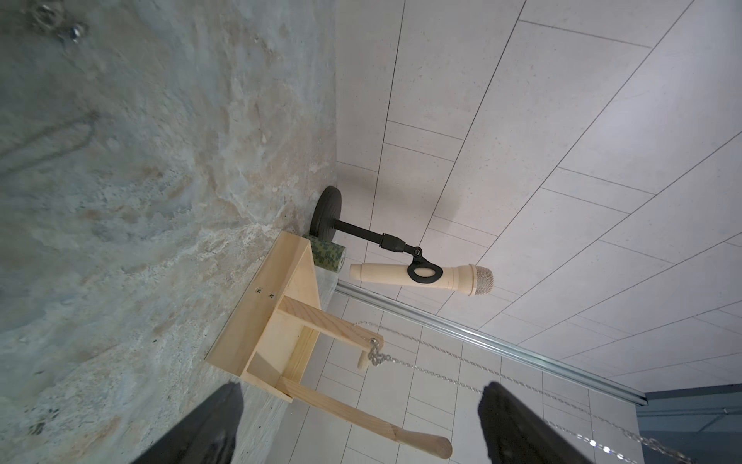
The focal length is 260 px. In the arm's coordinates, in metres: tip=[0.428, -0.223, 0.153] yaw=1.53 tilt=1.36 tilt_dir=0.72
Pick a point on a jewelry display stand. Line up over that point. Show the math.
Jewelry display stand: at (261, 321)
Going straight down, the gripper lands at: (44, 274)
Offset right in the picture ≈ 0.001 m
Offset up in the picture ≈ -0.150 m
Picture right, in the arm's axes = (cos(yaw), sin(yaw)) = (cos(1.53), sin(1.53)) = (0.041, 0.999)
Picture up, in the arm's axes = (-sin(yaw), cos(yaw)) = (-0.999, 0.041)
Move = offset right × picture right + offset up × picture up = 0.001 × (0.041, 0.999) + (-0.150) × (-0.999, 0.041) = (0.150, -0.005) m
Goal = tip + move = (0.428, -0.223) + (0.150, -0.005) = (0.578, -0.228) m
Distance to move = √(0.150² + (-0.005)²) = 0.150 m
Lined up before the move (within 0.02 m)? 0.150 ≥ 0.02, so no
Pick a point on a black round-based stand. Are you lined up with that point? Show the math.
Black round-based stand: at (326, 213)
Going straight down, the gripper lands at: (44, 274)
Offset right in the picture ≈ 0.163 m
Offset up in the picture ≈ -0.267 m, after correcting for the viewing angle (in raw pixels, the point is above the landing spot)
Picture right, in the arm's axes = (cos(yaw), sin(yaw)) = (cos(1.53), sin(1.53)) = (0.041, 0.999)
Picture up, in the arm's axes = (-sin(yaw), cos(yaw)) = (-0.999, 0.041)
Move = offset right × picture right + offset up × picture up = 0.163 × (0.041, 0.999) + (-0.267) × (-0.999, 0.041) = (0.273, 0.152) m
Goal = tip + move = (0.428, -0.223) + (0.273, 0.152) = (0.701, -0.071) m
Distance to move = √(0.273² + 0.152²) = 0.312 m
Lined up (within 0.02 m)? 0.312 ≥ 0.02, so no
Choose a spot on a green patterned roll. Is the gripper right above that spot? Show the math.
Green patterned roll: at (328, 257)
Going straight down, the gripper lands at: (44, 274)
Offset right in the picture ≈ 0.097 m
Offset up in the picture ≈ -0.250 m, after correcting for the viewing angle (in raw pixels, the point is above the landing spot)
Picture right, in the arm's axes = (cos(yaw), sin(yaw)) = (cos(1.53), sin(1.53)) = (0.041, 0.999)
Picture up, in the arm's axes = (-sin(yaw), cos(yaw)) = (-0.999, 0.041)
Move = offset right × picture right + offset up × picture up = 0.097 × (0.041, 0.999) + (-0.250) × (-0.999, 0.041) = (0.254, 0.087) m
Goal = tip + move = (0.428, -0.223) + (0.254, 0.087) = (0.682, -0.136) m
Distance to move = √(0.254² + 0.087²) = 0.268 m
Lined up (within 0.02 m)? 0.268 ≥ 0.02, so no
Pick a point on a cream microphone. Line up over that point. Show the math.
Cream microphone: at (420, 275)
Going straight down, the gripper lands at: (44, 274)
Offset right in the picture ≈ 0.126 m
Offset up in the picture ≈ -0.300 m
Picture right, in the arm's axes = (cos(yaw), sin(yaw)) = (cos(1.53), sin(1.53)) = (0.041, 0.999)
Picture up, in the arm's axes = (-sin(yaw), cos(yaw)) = (-0.999, 0.041)
Move = offset right × picture right + offset up × picture up = 0.126 × (0.041, 0.999) + (-0.300) × (-0.999, 0.041) = (0.305, 0.114) m
Goal = tip + move = (0.428, -0.223) + (0.305, 0.114) = (0.733, -0.109) m
Distance to move = √(0.305² + 0.114²) = 0.326 m
Lined up before the move (within 0.02 m)? 0.326 ≥ 0.02, so no
